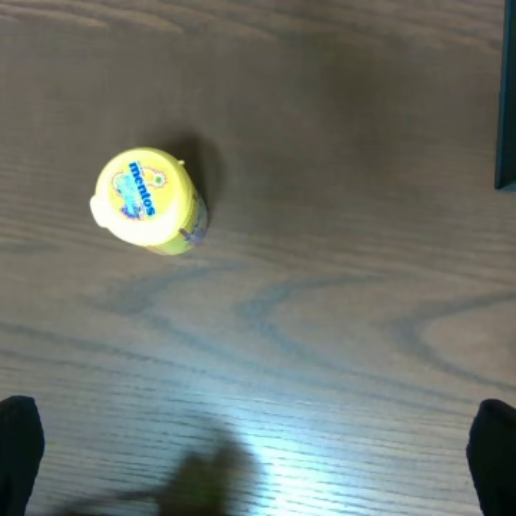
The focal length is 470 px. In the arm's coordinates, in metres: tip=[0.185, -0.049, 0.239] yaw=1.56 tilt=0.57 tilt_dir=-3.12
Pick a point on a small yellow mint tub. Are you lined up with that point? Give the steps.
Small yellow mint tub: at (148, 205)
Where the gripper would land: (255, 341)
Error right in the image ≈ -0.061 m
Error up in the image ≈ 0.080 m
Image right, in the arm's axes = (cos(yaw), sin(yaw)) = (cos(1.56), sin(1.56)) = (0.011, 1.000)
Image up, in the arm's axes = (-sin(yaw), cos(yaw)) = (-1.000, 0.011)
Move = error right × image right + error up × image up = -0.061 × (0.011, 1.000) + 0.080 × (-1.000, 0.011) = (-0.081, -0.060) m
Goal = tip + move = (0.185, -0.049) + (-0.081, -0.060) = (0.104, -0.109) m
Distance to move = √((-0.081)² + (-0.060)²) = 0.101 m
Lined up (within 0.02 m)? 0.101 ≥ 0.02, so no
